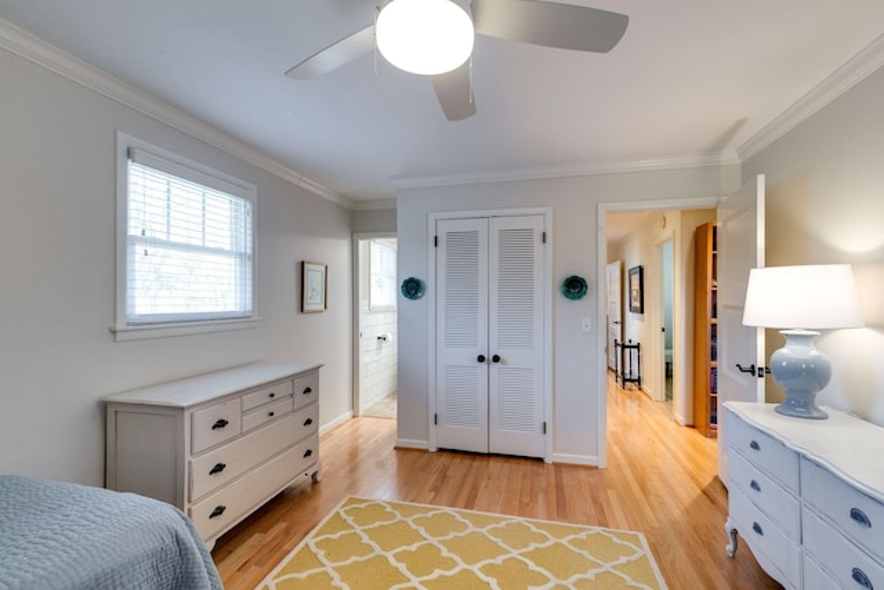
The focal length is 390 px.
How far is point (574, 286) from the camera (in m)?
3.10
